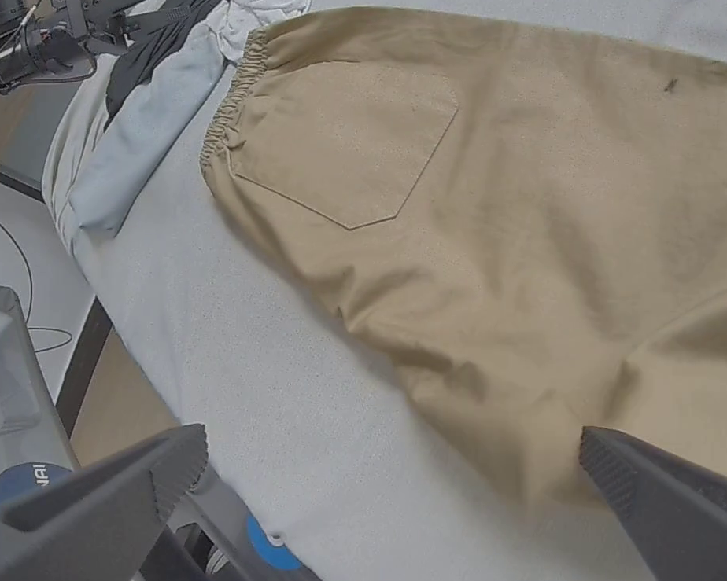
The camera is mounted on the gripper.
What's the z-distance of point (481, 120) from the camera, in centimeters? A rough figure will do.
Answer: 22 centimeters or so.
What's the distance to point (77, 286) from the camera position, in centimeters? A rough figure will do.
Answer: 106 centimeters.
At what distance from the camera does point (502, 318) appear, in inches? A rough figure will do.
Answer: 8 inches from the camera.
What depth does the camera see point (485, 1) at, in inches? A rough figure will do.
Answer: Close to 10 inches.
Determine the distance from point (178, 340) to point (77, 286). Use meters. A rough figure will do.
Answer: roughly 0.97 meters
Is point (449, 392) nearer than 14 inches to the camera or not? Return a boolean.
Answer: True
